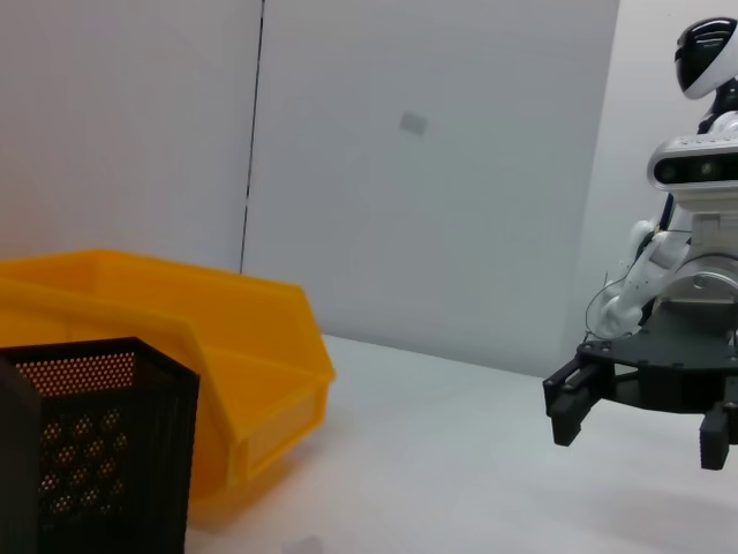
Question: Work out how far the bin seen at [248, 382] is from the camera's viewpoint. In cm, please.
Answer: Maybe 51.6cm.

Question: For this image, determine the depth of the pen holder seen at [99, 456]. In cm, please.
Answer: That's 30.6cm.

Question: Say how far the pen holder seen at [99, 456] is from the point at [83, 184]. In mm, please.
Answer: 338mm

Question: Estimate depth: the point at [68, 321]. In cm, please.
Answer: 41.7cm, roughly.

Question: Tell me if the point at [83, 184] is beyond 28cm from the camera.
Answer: Yes

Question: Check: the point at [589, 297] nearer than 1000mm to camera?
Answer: No

